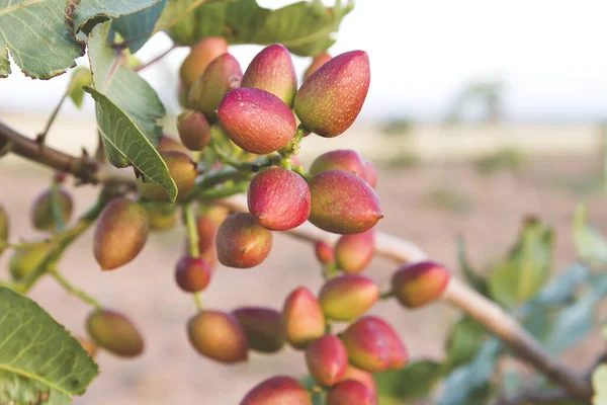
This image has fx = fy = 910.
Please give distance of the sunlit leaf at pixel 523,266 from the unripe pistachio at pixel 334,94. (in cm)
The distance is about 24 cm.
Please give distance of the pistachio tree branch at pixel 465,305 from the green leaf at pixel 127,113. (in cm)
The distance is about 18 cm.
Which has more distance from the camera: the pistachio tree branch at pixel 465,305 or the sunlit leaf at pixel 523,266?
That would be the sunlit leaf.
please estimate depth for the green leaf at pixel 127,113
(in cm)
It's about 22 cm away.
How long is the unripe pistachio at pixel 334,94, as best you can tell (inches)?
It measures roughly 1 in.
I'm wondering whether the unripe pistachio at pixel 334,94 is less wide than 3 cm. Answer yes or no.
yes
